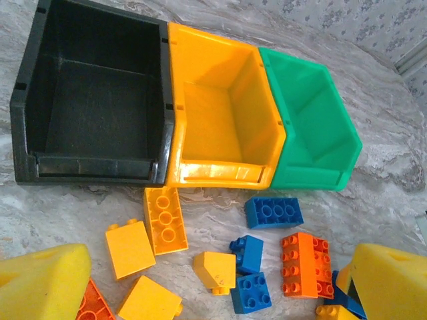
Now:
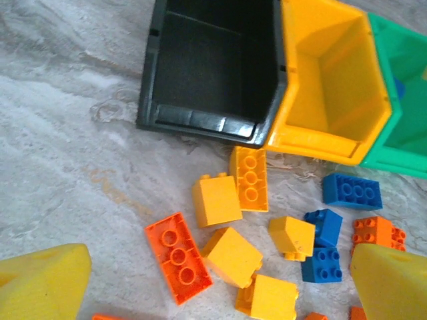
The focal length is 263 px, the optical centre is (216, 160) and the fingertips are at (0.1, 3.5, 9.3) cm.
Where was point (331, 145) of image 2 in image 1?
[237, 173]
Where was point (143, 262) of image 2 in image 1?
out of view
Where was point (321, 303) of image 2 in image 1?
out of view
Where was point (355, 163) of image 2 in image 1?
[265, 187]
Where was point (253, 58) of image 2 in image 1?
[150, 97]
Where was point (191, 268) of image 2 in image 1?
out of view
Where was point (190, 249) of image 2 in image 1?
[101, 308]
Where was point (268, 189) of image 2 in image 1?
[188, 225]
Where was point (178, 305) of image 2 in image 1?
out of view
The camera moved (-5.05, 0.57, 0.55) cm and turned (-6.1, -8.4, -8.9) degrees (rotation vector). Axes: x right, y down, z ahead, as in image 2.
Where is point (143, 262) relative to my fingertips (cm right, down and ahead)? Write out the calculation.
Same point in image 1: out of view, so can't triangulate
Estimated depth ≈ 21.5 cm
Right of the camera ≈ -6.0 cm
Down from the camera ≈ 8.5 cm
From the fingertips = (right, down, depth) - fingertips = (-6.0, 8.5, 21.5) - (0.1, 3.5, 9.3) = (-6.1, 5.0, 12.2) cm
If I closed now, would that point be between the fingertips? no
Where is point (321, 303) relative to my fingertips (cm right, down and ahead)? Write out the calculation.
Same point in image 1: out of view, so can't triangulate
Estimated depth ≈ 25.4 cm
Right of the camera ≈ 10.2 cm
Down from the camera ≈ 14.0 cm
From the fingertips = (right, down, depth) - fingertips = (10.2, 14.0, 25.4) - (0.1, 3.5, 9.3) = (10.1, 10.5, 16.1) cm
If I closed now, would that point be between the fingertips? no
